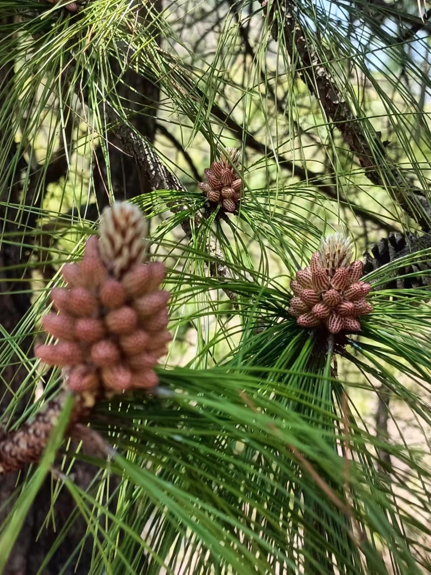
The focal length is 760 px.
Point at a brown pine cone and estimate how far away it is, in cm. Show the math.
Location: (109, 311)
Edge pixels: (94, 396), (126, 205)
Apparent size = √((126 - 94)² + (396 - 205)²) = 194 px
True size ≈ 7.7 cm
Depth = focal length × true size / apparent size = 760 × 7.7 / 194 = 30.2 cm
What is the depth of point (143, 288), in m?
0.300
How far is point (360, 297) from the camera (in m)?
0.383
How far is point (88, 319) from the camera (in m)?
0.300
